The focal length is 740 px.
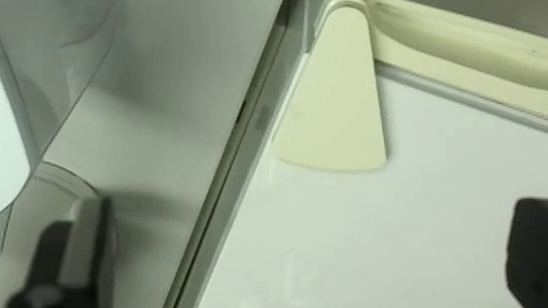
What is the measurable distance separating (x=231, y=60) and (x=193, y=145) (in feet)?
0.304

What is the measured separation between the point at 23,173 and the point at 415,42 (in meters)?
0.260

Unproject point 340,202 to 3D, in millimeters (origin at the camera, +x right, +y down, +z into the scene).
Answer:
(45, 34, 532)

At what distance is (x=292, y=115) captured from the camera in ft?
1.600

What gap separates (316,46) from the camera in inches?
18.24

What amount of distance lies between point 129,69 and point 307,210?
8.63 inches

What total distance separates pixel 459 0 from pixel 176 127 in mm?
275

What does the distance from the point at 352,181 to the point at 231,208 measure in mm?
102

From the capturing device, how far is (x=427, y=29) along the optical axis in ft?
1.595

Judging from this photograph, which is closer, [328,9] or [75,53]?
[328,9]

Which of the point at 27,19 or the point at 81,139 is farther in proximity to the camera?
the point at 81,139

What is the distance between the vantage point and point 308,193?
0.533 m

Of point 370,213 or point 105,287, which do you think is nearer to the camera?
point 105,287

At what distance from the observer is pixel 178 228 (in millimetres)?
726

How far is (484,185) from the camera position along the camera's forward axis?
0.516 meters

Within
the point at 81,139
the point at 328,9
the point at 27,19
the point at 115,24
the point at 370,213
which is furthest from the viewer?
the point at 81,139

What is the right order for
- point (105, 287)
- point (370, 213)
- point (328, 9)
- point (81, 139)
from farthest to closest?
point (81, 139) → point (370, 213) → point (328, 9) → point (105, 287)

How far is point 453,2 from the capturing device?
506 millimetres

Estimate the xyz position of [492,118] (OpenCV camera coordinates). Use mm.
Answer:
(136, -23, 493)

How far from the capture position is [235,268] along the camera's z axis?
572mm

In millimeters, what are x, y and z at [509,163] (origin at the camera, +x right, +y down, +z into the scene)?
(150, 6, 508)

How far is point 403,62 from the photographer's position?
18.77 inches

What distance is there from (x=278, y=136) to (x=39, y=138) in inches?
6.51
